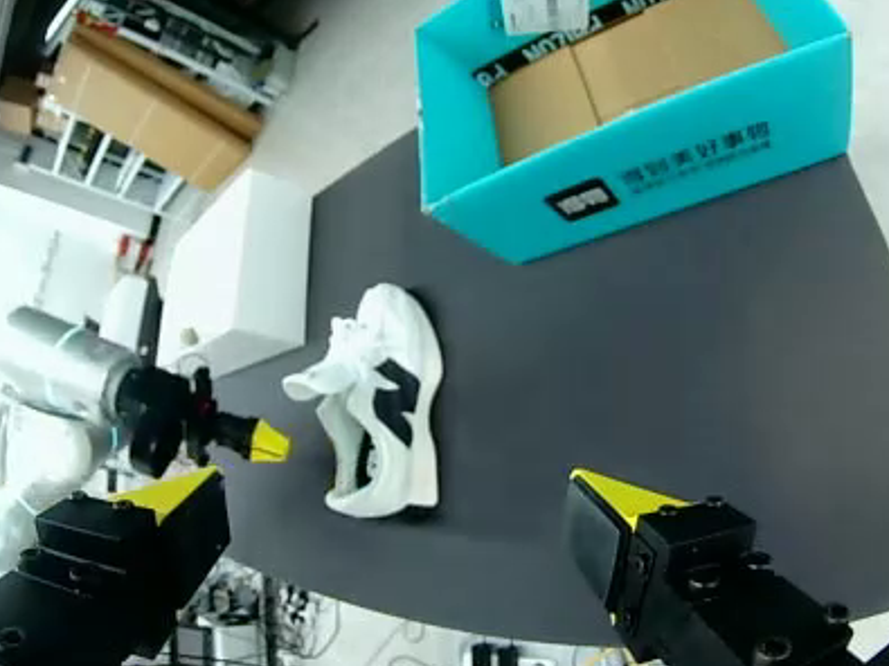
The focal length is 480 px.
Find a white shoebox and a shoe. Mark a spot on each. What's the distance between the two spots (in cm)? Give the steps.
White shoebox: at (232, 313), depth ≈ 70.5 cm
Shoe: at (374, 381), depth ≈ 52.1 cm
Difference in the image plane ≈ 23.9 cm
Depth difference = 70.5 - 52.1 = 18.4 cm
Straight-line distance = sqrt(difference in the image plane^2 + depth difference^2) = sqrt(23.9^2 + 18.4^2) = 30.2 cm
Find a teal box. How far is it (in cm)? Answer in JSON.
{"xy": [768, 118], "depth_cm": 26.3}
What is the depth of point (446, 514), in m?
0.507
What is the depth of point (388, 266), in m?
0.690
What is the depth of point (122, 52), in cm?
265.4
